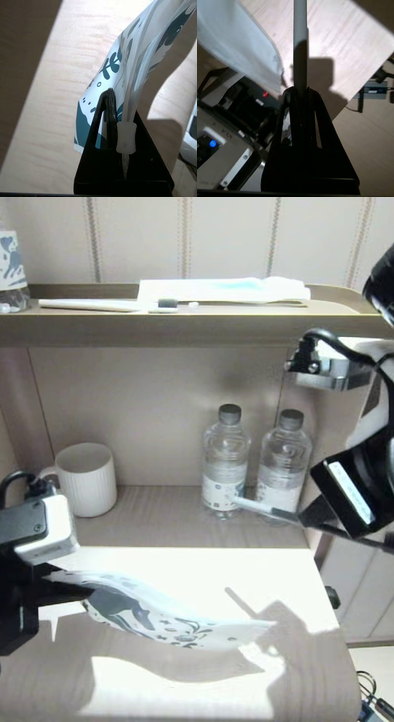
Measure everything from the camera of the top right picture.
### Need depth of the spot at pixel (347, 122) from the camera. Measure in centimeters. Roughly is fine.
112 centimeters

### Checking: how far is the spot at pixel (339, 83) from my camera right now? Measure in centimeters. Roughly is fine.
31 centimeters

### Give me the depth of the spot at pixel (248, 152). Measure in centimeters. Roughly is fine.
44 centimeters

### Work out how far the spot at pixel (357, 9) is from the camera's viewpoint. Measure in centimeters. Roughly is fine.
28 centimeters

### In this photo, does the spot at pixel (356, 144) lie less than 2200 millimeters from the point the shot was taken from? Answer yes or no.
yes

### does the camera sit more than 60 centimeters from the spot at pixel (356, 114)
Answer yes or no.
yes

